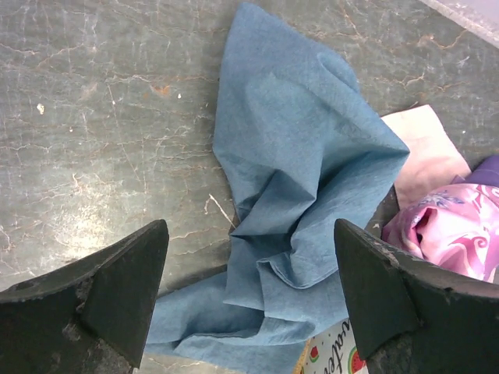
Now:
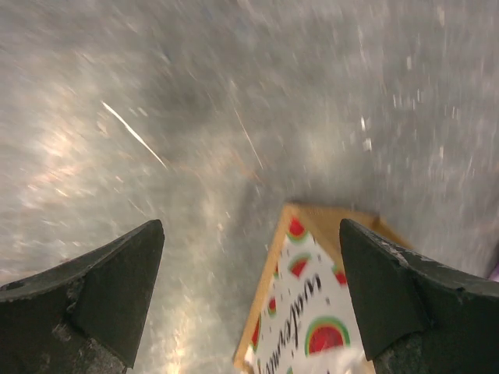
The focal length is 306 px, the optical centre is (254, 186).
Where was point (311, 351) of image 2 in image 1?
[353, 370]
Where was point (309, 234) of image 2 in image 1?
hidden
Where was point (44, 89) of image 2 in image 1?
[179, 185]
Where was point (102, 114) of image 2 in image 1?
[208, 200]
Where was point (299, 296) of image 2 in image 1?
[339, 335]
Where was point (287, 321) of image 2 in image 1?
[330, 358]
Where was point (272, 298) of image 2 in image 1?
[313, 348]
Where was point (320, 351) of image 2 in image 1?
[361, 368]
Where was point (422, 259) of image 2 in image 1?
on the gripper
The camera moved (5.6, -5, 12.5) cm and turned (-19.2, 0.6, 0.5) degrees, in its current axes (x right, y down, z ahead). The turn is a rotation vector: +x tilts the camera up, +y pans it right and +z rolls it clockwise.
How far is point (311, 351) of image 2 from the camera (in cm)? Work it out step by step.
Match in image 1: (353, 370)
Lens distortion: small
Corrected for the turn = (353, 370) rotated by (19.2, -0.6, -0.5) degrees = (338, 249)
Disparity in y = 249 − 351 = -102 px
Pixels from centre = 249 − 186 = 63 px
Depth = (focal length × move down − pixels from centre × move ahead) ÷ disparity = (306 × (-5) − 63 × 12.5) ÷ (-102) = (-1530 − 787.5) ÷ (-102) = -2317.5 ÷ (-102) = 22.7 cm
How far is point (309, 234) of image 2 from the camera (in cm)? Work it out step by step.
Match in image 1: hidden, so can't triangulate
Depth ≈ 28.9 cm
